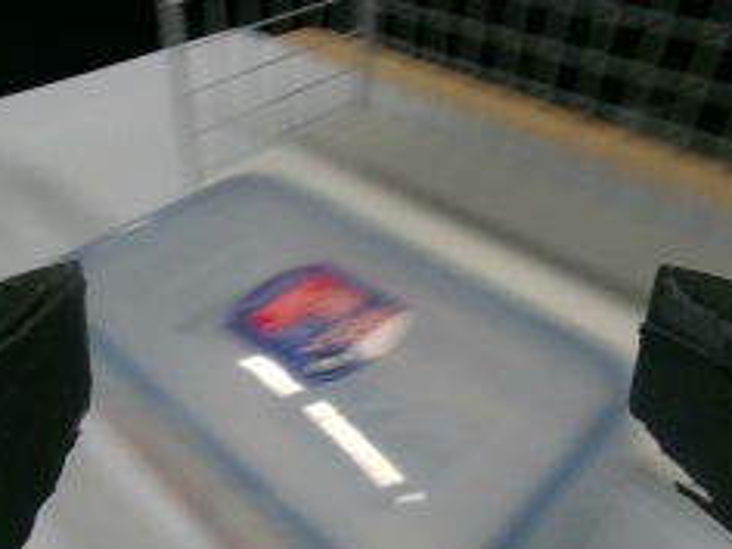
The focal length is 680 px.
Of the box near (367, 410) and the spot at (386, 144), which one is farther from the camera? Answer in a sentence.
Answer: Checking the spot at (386, 144) against the box near (367, 410), the farther from the camera turns out to be the spot at (386, 144).
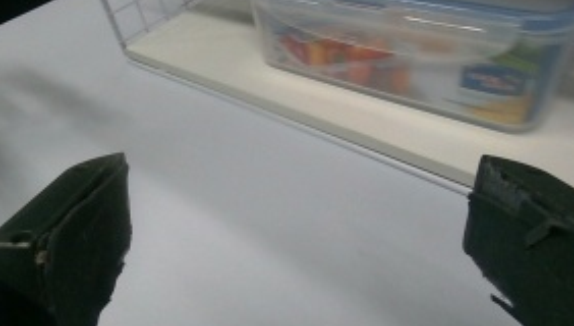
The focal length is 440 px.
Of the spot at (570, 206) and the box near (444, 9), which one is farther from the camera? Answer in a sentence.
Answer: Checking the box near (444, 9) against the spot at (570, 206), the farther from the camera turns out to be the box near (444, 9).
